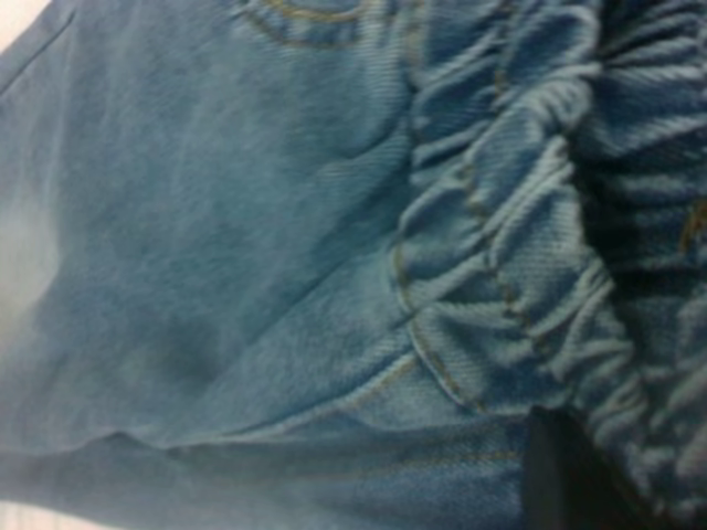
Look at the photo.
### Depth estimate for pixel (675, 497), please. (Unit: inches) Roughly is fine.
Maybe 4 inches.

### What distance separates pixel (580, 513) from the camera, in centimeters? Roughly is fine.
9 centimeters or so.

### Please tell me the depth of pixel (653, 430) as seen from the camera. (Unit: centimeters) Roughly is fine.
Close to 11 centimeters.

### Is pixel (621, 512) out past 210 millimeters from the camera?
no

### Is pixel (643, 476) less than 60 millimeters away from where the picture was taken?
no

